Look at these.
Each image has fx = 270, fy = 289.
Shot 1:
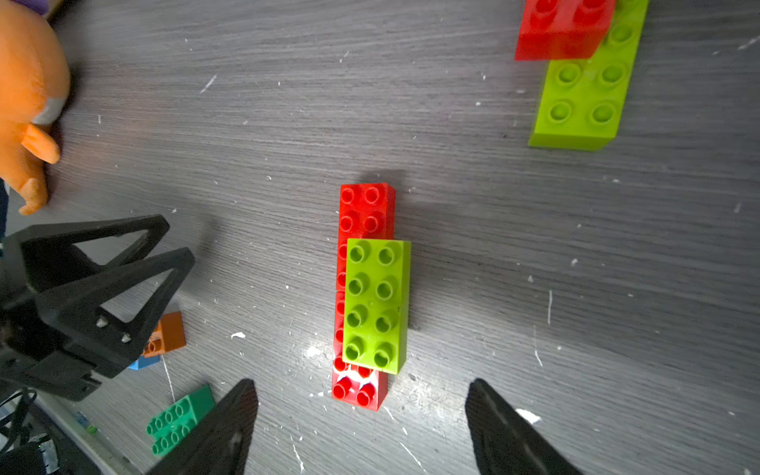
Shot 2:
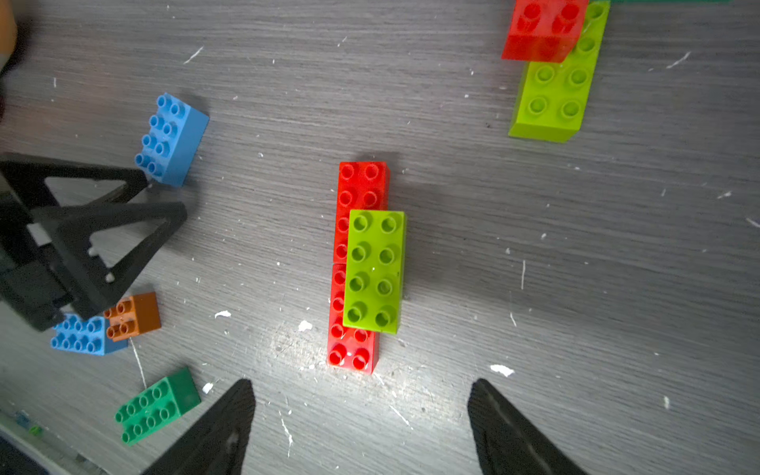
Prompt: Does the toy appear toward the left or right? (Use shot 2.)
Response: Left

